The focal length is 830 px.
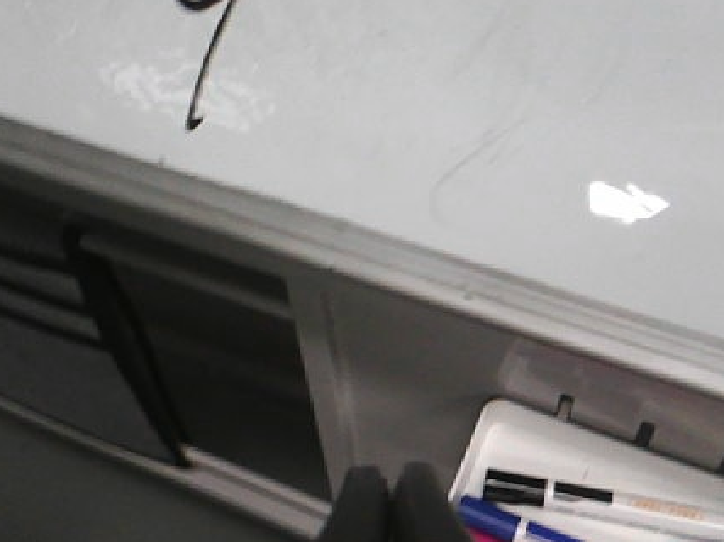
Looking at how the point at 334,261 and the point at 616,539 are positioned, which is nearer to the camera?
the point at 334,261

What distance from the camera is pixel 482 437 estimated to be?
424 millimetres

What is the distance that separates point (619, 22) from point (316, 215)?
0.423 ft

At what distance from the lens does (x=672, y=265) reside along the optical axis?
275mm

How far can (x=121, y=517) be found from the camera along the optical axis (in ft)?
3.801

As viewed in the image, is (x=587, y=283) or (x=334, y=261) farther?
(x=334, y=261)

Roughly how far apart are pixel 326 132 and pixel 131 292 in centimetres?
25.7

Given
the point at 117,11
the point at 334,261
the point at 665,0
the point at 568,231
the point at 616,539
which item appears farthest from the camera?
the point at 616,539

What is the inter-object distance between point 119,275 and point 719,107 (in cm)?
37.1

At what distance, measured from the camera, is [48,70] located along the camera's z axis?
362 mm

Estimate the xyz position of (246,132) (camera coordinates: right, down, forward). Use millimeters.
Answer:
(-45, -54, 331)

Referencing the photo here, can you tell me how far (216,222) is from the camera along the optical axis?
0.336m

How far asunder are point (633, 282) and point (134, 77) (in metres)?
0.213

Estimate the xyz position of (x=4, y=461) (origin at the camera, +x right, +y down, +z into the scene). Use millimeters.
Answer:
(-519, 278, 1228)

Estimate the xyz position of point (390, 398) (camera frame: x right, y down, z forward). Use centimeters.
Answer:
(1.7, 7.4, 47.8)

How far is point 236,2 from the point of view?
0.324 m

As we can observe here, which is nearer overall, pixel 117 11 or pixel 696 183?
pixel 696 183

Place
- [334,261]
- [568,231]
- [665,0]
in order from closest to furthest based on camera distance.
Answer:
[665,0]
[568,231]
[334,261]

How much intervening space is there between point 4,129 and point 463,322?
0.219 meters

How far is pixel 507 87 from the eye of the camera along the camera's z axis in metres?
0.289

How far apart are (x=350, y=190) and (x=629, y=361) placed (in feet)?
0.394

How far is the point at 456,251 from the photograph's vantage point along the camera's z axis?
30.4 cm

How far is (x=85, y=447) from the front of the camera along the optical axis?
1223mm
